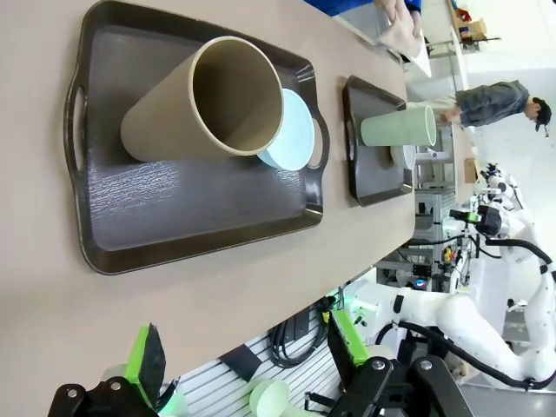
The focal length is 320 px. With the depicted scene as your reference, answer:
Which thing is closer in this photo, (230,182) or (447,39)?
(230,182)

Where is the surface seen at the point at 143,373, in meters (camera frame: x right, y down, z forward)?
(-0.047, 0.058, 0.100)

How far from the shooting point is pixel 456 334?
715mm

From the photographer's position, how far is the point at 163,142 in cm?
23.2

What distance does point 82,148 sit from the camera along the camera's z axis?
0.264m

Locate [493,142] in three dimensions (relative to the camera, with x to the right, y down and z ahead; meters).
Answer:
(3.367, -1.103, 3.853)

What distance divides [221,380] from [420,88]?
400.9 centimetres

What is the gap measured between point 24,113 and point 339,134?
550 mm

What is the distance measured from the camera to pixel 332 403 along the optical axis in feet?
2.161

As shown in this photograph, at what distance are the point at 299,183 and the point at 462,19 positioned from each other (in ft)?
15.364

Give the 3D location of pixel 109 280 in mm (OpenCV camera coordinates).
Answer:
(-169, 67, 297)

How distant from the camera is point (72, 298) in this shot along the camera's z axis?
0.868ft

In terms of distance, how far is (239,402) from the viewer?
0.631 metres

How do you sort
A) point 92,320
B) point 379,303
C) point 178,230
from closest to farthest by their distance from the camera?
point 92,320, point 178,230, point 379,303

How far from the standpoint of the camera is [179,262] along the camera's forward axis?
363 mm

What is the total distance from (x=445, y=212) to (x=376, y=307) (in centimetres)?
166.5

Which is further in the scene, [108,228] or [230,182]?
[230,182]

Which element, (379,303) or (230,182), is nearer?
(230,182)

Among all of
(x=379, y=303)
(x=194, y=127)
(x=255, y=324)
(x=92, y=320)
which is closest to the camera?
(x=194, y=127)

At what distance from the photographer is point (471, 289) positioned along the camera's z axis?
2086 millimetres

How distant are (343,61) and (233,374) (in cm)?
72.6

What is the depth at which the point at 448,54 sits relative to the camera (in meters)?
3.043

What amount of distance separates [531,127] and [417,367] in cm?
517.6
